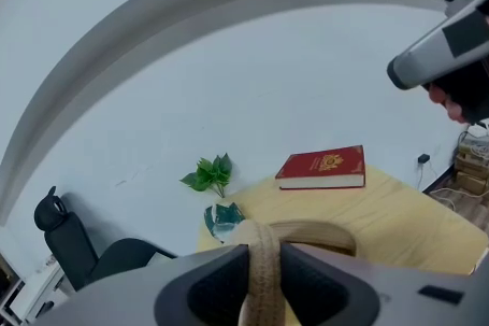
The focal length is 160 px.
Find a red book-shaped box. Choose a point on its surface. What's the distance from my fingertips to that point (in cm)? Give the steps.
Where the fingertips would meet: pixel (275, 239), depth ≈ 11.0 cm
Red book-shaped box: pixel (334, 167), depth ≈ 47.1 cm
Ahead = object depth − fingertip depth = 47.1 − 11.0 = 36.1 cm
Right of the fingertips ≈ 20.6 cm
Down from the fingertips ≈ -4.7 cm
Distance = √(ahead² + right² + down²) = √(36.1² + 20.6² + (-4.7)²) = 41.8 cm
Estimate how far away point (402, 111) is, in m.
0.699
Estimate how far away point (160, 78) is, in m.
0.489
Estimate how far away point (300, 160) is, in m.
0.596
